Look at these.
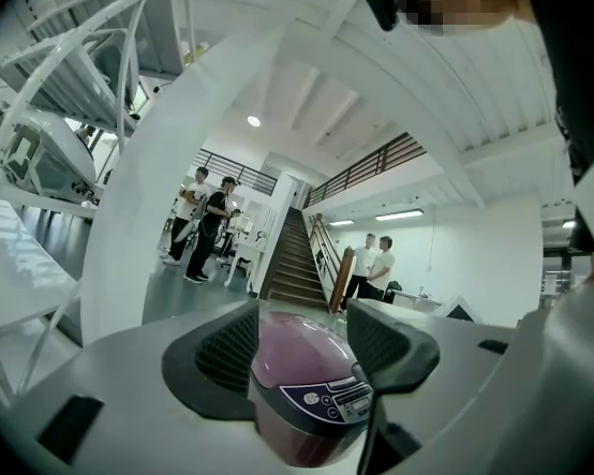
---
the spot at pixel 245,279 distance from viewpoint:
333 cm.
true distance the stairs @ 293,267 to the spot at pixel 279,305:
110 cm.
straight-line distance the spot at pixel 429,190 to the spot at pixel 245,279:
400 cm.
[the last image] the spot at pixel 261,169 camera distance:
692 cm.
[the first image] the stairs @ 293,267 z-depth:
351 cm.
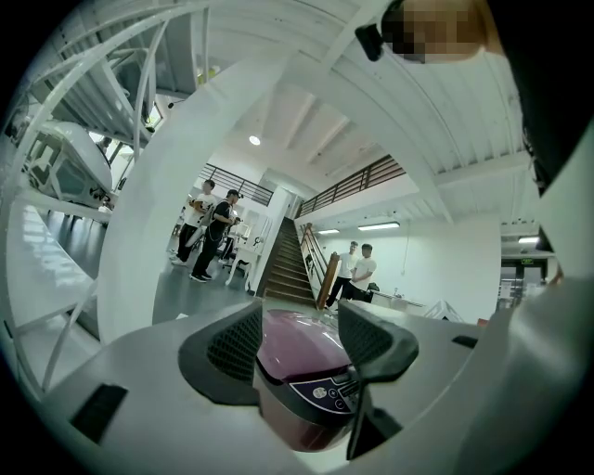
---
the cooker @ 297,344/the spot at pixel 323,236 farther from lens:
The spot at pixel 323,236.
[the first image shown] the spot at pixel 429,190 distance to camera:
230 cm.
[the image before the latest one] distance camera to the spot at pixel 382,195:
279 cm.
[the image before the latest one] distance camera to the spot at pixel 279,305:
252 cm.
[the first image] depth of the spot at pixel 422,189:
208 cm.
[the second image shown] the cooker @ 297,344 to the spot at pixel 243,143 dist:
821 cm.
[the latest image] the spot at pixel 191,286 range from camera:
176 cm.
